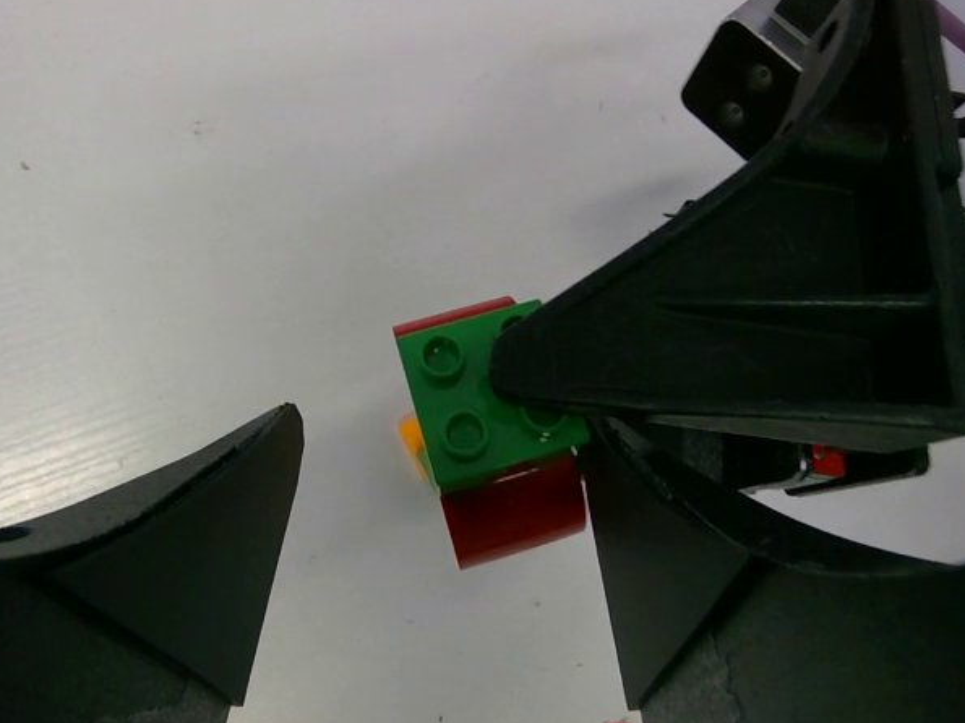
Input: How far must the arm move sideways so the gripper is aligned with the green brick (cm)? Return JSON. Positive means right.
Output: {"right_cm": 0.9}
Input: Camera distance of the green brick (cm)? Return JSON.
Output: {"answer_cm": 11.9}
